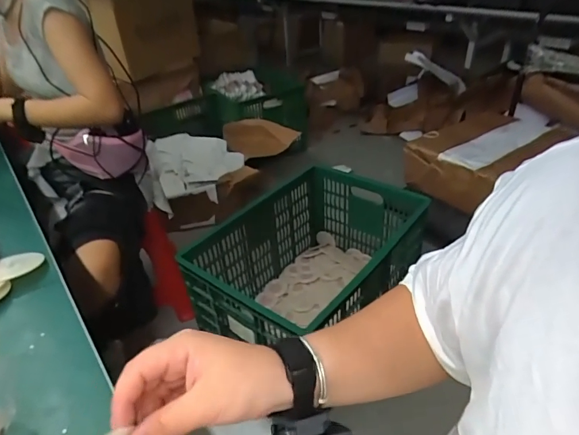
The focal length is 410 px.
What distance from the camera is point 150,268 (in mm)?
1266

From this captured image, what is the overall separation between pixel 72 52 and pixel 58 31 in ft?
0.16

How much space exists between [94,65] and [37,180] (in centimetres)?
40.8

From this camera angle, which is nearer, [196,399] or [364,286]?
[196,399]

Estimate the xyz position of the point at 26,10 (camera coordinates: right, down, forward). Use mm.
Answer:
(-560, -439, 867)

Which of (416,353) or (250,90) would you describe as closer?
(416,353)

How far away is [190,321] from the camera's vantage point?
4.649 feet

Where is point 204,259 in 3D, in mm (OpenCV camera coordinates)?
(-246, 122, 1175)

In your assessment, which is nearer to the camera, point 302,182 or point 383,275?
point 383,275

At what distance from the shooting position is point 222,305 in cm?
105.3

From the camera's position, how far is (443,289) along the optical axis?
12.49 inches

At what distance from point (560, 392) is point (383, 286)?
3.072ft

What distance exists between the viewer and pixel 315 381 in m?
0.33

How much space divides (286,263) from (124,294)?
0.63 metres

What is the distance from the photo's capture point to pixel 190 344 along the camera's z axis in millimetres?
312

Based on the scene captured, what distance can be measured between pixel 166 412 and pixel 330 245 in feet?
4.28

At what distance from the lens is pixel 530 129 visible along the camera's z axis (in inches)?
65.65

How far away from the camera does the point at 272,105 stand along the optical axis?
2.22 m

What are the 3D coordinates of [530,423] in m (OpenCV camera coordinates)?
(0.132, 0.113, 0.223)

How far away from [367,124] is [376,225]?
1.33 metres

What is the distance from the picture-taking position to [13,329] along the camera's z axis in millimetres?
494

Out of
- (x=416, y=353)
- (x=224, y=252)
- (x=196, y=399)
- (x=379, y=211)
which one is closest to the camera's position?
(x=196, y=399)

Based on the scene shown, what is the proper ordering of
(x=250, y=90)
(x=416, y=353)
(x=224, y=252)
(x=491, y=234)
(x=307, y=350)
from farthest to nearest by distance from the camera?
(x=250, y=90), (x=224, y=252), (x=416, y=353), (x=307, y=350), (x=491, y=234)
